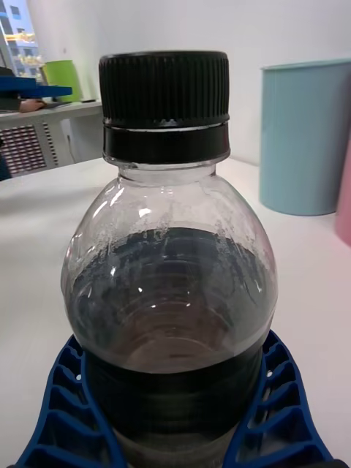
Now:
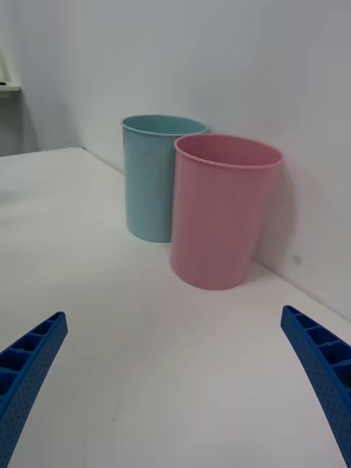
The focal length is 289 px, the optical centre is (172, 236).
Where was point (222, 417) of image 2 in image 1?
out of view
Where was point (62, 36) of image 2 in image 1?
[156, 29]
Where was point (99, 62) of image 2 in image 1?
[202, 39]
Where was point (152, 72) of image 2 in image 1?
[277, 21]
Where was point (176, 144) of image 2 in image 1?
out of view
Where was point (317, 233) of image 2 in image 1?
out of view
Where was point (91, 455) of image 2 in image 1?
out of view
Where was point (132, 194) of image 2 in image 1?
[277, 157]
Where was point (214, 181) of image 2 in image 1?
out of view
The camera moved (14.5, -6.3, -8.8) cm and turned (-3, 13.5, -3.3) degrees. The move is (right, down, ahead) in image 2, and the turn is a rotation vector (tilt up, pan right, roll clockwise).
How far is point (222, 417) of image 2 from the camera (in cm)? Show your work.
In image 1: out of view, so can't triangulate
Depth ≈ 32.2 cm
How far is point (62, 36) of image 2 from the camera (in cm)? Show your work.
In image 1: (156, 29)
Lens distortion: too large to triangulate
Depth ≈ 95.4 cm
